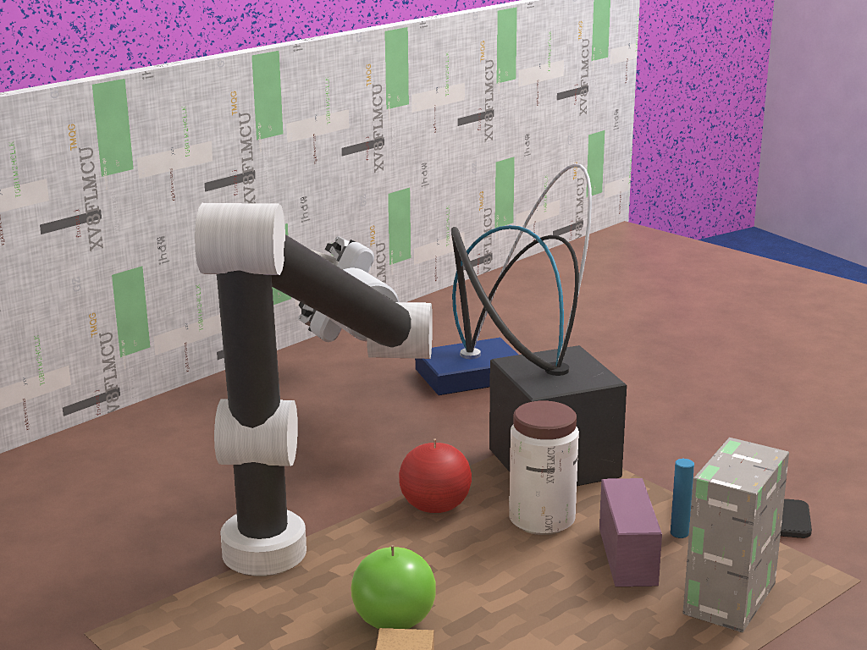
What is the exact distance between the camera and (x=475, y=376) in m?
1.744

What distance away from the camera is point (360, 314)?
142.1 centimetres

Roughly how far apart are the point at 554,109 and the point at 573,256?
730 mm

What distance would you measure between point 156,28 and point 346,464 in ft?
7.573

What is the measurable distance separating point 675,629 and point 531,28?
1.119 metres

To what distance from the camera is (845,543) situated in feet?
4.592

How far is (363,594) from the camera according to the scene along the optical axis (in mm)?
1231

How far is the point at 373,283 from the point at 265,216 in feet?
1.345

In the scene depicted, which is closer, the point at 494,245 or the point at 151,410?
the point at 151,410

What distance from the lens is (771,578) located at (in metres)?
1.311

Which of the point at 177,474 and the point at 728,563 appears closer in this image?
the point at 728,563

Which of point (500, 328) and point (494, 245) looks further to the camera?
point (494, 245)

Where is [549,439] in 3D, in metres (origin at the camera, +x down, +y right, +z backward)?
(0.117, 0.119, -1.373)

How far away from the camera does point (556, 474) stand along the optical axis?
138.5 cm

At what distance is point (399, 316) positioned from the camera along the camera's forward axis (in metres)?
1.498

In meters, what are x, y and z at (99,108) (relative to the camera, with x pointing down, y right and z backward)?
(-0.253, -0.391, -1.572)

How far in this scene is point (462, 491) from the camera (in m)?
1.437
